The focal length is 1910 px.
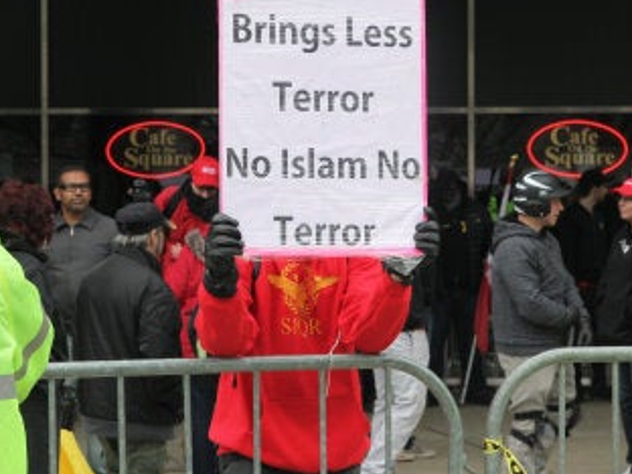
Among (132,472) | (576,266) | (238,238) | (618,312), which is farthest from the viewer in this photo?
(576,266)

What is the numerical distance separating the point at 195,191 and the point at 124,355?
2.65 meters

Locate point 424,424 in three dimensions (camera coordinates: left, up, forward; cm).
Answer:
(-79, -136, 1393)

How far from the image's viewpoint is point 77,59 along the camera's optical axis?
16.0m

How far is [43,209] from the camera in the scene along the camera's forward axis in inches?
310

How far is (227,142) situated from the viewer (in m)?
5.55

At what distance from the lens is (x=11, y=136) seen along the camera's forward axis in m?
16.0

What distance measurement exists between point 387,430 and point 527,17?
10566 millimetres

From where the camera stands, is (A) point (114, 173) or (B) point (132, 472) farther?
(A) point (114, 173)

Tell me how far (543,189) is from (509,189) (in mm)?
5446

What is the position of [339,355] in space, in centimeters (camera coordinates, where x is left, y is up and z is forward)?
(-7, -36, 583)

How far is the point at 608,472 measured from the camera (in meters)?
11.9

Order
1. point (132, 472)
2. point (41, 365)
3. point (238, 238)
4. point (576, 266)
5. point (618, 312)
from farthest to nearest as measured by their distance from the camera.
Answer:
point (576, 266) → point (618, 312) → point (132, 472) → point (238, 238) → point (41, 365)

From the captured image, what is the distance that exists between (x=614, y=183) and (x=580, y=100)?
2.49ft

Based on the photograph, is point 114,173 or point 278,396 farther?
point 114,173

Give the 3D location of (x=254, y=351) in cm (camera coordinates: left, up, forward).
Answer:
(19, -35, 593)

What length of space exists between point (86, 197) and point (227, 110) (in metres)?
6.52

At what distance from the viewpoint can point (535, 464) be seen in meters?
10.4

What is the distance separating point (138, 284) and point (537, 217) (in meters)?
2.42

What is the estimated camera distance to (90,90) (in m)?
16.0

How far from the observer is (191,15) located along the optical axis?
16.0 meters

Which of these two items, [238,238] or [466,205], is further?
[466,205]

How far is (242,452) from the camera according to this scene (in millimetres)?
5946
